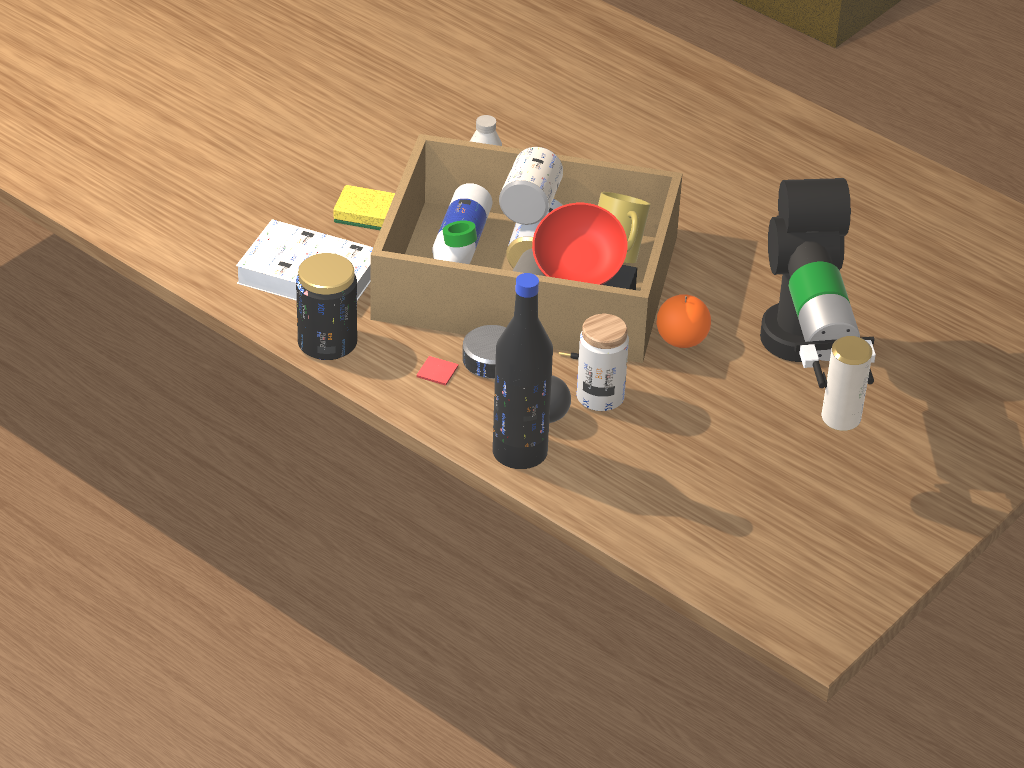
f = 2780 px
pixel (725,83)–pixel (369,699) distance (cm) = 114
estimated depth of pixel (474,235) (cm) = 402
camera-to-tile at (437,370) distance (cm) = 393
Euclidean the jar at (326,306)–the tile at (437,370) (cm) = 19
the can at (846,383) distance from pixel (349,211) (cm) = 90
